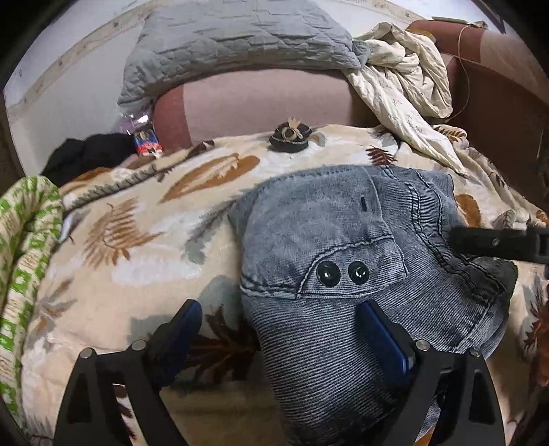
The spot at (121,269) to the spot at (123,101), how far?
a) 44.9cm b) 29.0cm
a
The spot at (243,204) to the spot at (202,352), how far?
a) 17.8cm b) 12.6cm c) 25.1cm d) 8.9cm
b
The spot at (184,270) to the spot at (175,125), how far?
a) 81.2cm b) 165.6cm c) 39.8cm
c
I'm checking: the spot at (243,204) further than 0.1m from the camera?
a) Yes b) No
a
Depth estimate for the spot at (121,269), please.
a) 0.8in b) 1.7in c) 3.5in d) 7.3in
d
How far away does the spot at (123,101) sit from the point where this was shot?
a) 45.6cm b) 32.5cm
b
